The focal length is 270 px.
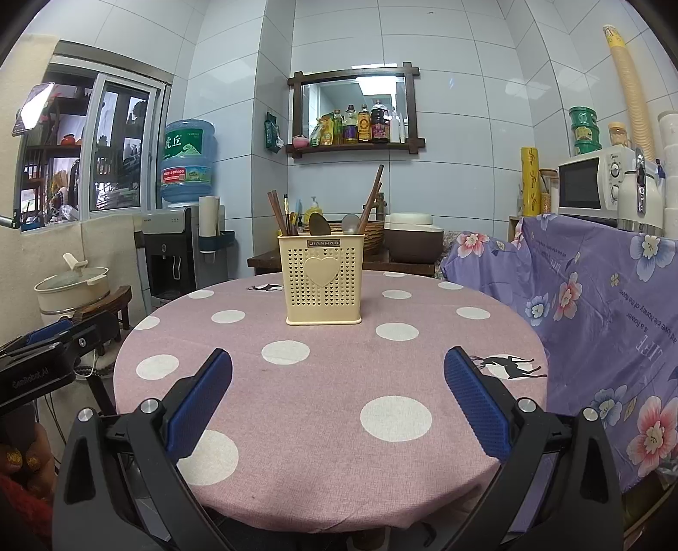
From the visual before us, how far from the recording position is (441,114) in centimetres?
119.1

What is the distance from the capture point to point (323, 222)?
443 millimetres

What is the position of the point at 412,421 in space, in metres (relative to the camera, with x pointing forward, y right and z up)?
(0.223, 0.071, -0.142)

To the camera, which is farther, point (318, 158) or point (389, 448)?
point (318, 158)

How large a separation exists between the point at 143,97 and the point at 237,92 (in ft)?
1.748

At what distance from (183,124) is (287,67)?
82.3cm

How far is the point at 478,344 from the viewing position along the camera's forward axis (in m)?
0.361

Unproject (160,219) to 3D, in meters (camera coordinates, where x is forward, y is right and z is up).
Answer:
(0.936, -0.769, 0.239)

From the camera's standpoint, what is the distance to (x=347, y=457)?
0.184 metres

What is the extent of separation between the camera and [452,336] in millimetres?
396

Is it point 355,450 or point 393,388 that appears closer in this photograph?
point 355,450

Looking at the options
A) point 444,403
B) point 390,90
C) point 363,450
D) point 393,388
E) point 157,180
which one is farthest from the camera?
point 390,90

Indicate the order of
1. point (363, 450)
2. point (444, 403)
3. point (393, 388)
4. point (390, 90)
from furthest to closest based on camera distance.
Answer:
point (390, 90), point (393, 388), point (444, 403), point (363, 450)

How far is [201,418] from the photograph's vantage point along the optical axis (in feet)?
0.244

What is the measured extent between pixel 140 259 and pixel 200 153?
1.871 ft

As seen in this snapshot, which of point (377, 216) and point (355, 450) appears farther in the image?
point (377, 216)

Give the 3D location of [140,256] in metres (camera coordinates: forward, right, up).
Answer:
(1.003, -0.943, 0.089)

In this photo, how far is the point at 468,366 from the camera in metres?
0.089

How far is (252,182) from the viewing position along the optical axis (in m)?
1.128

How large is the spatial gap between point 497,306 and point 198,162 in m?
1.212

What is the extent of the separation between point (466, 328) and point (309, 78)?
156.9 centimetres

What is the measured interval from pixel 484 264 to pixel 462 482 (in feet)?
2.822

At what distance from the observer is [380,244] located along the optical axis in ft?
3.800
